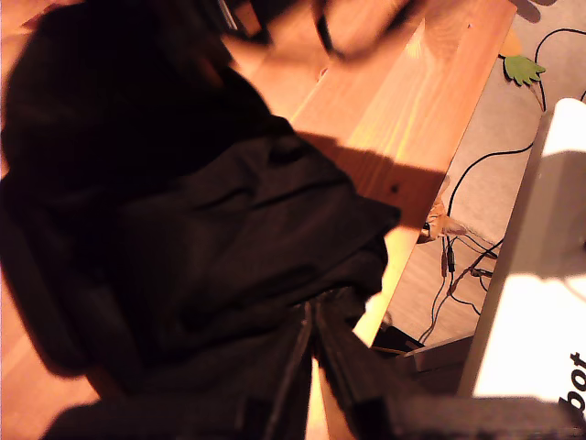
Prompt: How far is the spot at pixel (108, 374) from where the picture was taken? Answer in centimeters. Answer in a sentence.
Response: The estimated depth of the spot at pixel (108, 374) from the camera is 23.0 centimeters.

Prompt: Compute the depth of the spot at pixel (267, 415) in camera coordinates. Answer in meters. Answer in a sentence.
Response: The estimated depth of the spot at pixel (267, 415) from the camera is 0.070 meters.

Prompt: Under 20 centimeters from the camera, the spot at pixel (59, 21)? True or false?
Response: false

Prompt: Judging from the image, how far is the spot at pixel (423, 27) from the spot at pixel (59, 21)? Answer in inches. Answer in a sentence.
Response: The spot at pixel (59, 21) lies at a distance from the spot at pixel (423, 27) of about 12.8 inches.

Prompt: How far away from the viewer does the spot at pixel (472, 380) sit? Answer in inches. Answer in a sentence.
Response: Seen from the camera, the spot at pixel (472, 380) lies at a depth of 12.0 inches.

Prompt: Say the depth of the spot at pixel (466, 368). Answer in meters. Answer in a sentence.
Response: From where the picture was taken, the spot at pixel (466, 368) is about 0.319 meters away.

